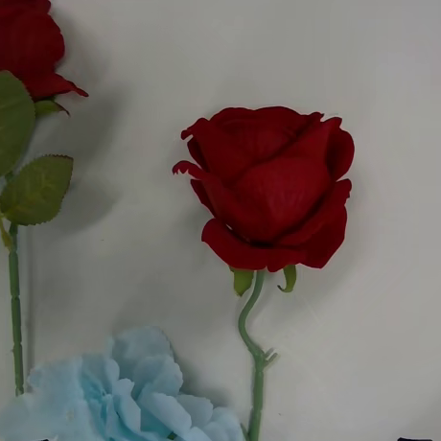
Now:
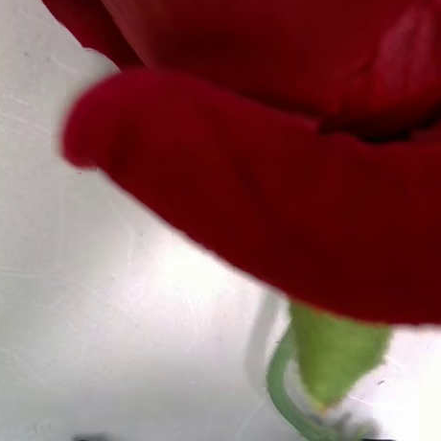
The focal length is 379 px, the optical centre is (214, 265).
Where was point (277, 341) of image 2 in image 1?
[244, 306]
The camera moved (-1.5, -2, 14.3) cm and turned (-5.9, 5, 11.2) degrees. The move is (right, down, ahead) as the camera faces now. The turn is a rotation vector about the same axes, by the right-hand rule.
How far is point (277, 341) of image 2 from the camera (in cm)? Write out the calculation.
In image 1: (244, 306)
Lens distortion: small
With the camera's turn undone = (244, 306) rotated by (5.9, -5, -11.2) degrees = (215, 264)
Shift in y = 264 - 341 = -77 px
Pixels from centre = 264 - 265 = -1 px
Depth = (focal length * move down - pixels from centre * move ahead) / shift = (379 * (-2) - (-1) * 14.3) / (-77) = (-758 - (-14.3)) / (-77) = -743.7 / (-77) = 9.7 cm
